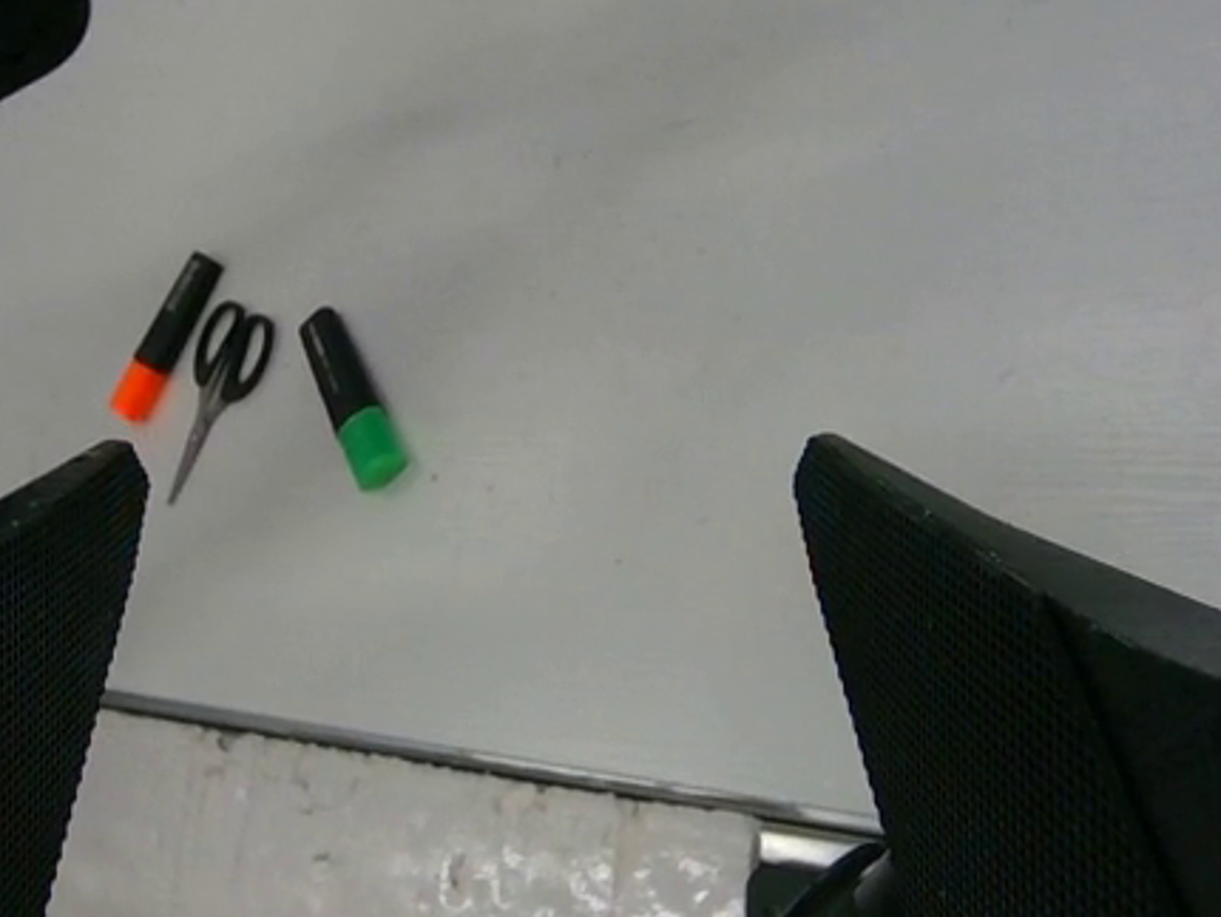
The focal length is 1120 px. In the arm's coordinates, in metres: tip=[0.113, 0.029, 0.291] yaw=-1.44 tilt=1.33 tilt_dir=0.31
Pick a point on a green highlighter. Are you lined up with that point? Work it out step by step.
Green highlighter: at (350, 398)
Going straight down, the gripper lands at: (986, 630)
Gap right in the picture ~ -0.270 m
Gap up in the picture ~ 0.125 m
Picture right, in the arm's axes = (cos(yaw), sin(yaw)) = (cos(-1.44), sin(-1.44)) = (0.130, -0.991)
Picture up, in the arm's axes = (-sin(yaw), cos(yaw)) = (0.991, 0.130)
Move = gap right * picture right + gap up * picture up = -0.270 * (0.130, -0.991) + 0.125 * (0.991, 0.130) = (0.089, 0.284) m
Target = tip + move = (0.113, 0.029) + (0.089, 0.284) = (0.202, 0.313) m
Distance to move = sqrt(0.089**2 + 0.284**2) = 0.298 m
Lined up (within 0.02 m)? 0.298 >= 0.02, so no
